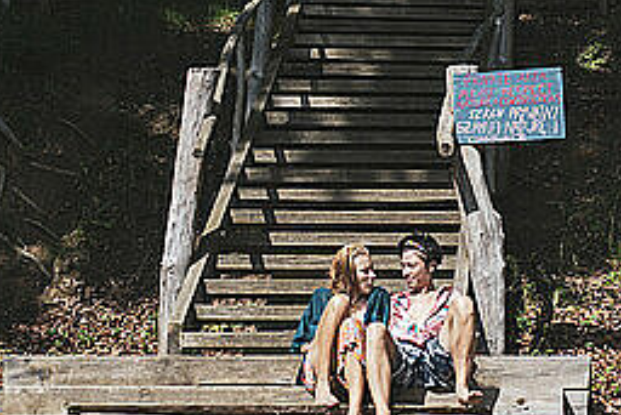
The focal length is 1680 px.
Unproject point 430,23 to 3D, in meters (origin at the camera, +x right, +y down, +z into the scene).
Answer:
(1.12, -1.71, 15.54)

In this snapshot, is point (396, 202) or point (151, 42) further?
point (151, 42)

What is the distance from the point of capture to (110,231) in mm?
14547

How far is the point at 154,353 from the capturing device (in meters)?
12.9

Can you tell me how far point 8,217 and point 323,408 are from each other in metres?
5.74

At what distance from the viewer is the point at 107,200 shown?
49.1 feet

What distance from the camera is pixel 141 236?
14.5 m

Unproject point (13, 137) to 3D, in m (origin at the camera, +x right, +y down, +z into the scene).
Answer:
(-2.73, -0.65, 15.52)

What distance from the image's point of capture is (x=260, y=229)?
12.7 metres

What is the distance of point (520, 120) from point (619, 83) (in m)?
5.16

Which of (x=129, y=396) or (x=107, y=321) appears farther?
(x=107, y=321)

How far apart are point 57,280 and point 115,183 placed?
141cm

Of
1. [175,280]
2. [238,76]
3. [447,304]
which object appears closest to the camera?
[447,304]

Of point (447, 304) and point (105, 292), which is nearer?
point (447, 304)

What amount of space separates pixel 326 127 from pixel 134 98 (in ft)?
10.1

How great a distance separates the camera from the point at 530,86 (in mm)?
11268

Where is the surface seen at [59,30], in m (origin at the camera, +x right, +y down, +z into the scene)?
(-2.59, -1.83, 17.34)

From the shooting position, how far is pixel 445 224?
12.7 m

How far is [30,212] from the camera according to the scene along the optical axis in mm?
14763

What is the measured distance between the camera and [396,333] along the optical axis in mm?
10032

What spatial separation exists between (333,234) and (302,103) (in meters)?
1.97

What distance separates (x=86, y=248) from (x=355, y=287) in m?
4.88

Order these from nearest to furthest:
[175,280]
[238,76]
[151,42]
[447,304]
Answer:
[447,304] < [175,280] < [238,76] < [151,42]
